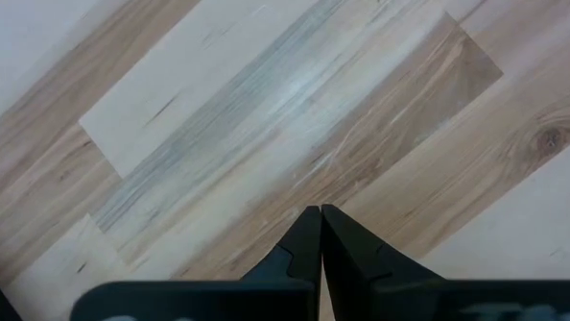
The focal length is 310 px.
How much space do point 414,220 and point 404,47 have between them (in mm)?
85

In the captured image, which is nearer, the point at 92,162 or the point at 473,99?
the point at 473,99

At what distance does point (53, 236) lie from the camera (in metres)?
0.18

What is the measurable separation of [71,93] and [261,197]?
12.6 cm

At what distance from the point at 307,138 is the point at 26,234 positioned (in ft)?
0.58

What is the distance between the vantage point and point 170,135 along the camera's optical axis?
0.17 meters

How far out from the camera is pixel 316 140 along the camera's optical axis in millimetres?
159

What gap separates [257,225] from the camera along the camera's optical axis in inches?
6.46

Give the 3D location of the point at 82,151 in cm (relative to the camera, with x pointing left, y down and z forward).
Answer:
(11.7, -0.5, 18.0)

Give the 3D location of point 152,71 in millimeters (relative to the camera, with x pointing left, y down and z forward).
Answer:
(73, -49, 173)

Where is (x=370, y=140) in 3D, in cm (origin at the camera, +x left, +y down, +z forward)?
(-4.3, -1.0, 15.5)

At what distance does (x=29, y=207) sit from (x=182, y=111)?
0.11 meters

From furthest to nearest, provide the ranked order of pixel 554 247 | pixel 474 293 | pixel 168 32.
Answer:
pixel 168 32 > pixel 554 247 > pixel 474 293

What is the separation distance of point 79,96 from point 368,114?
0.535 ft

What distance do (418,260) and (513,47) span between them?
112 millimetres

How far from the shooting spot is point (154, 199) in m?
0.17

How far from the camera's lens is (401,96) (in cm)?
15.2

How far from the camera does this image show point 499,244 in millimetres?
146

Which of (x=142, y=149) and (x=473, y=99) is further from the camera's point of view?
(x=142, y=149)

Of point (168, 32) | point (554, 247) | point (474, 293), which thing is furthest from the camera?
point (168, 32)

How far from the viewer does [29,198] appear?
0.19 metres

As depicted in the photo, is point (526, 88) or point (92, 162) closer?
point (526, 88)

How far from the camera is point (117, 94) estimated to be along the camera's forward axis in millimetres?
176
